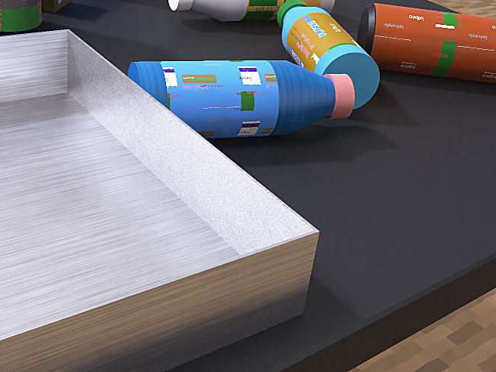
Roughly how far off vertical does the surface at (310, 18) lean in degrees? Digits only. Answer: 66
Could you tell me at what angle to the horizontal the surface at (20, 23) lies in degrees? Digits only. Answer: 90
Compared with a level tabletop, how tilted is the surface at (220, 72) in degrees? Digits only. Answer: 22
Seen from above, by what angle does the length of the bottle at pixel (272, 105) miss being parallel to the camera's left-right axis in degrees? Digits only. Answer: 19
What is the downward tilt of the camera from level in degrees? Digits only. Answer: 31
